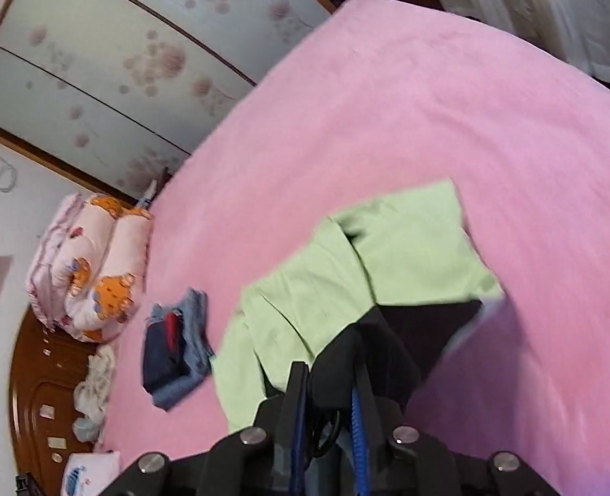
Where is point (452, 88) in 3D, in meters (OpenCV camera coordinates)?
(0.275, -0.315, 0.546)

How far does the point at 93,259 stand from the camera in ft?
4.261

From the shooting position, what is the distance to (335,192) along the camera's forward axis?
650 millimetres

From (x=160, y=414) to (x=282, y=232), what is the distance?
62.2cm

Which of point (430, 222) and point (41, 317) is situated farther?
point (41, 317)

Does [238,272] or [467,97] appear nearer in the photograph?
[467,97]

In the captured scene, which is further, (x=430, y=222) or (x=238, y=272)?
(x=238, y=272)

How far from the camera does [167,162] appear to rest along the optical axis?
236.3 centimetres

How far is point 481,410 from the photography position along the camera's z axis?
29.2cm

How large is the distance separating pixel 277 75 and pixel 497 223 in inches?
49.25

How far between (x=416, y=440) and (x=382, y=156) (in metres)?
0.589

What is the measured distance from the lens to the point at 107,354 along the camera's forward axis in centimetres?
130.8

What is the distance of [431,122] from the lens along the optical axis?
548 millimetres

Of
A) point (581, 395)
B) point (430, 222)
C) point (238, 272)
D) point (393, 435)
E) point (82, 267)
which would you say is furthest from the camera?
point (82, 267)

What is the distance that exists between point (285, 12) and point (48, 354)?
7.794 feet

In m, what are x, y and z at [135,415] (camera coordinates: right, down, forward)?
(-0.582, 0.541, 0.909)

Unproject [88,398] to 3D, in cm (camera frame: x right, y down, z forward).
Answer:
(-97.8, 62.8, 113.8)

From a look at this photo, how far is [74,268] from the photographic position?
3.977 ft

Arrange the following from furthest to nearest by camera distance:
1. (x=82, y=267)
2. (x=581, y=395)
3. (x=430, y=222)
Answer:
(x=82, y=267) → (x=430, y=222) → (x=581, y=395)

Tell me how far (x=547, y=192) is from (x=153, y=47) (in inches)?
89.05

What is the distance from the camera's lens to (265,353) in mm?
570

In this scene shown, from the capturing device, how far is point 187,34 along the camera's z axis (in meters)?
1.731

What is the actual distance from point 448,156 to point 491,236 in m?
0.169
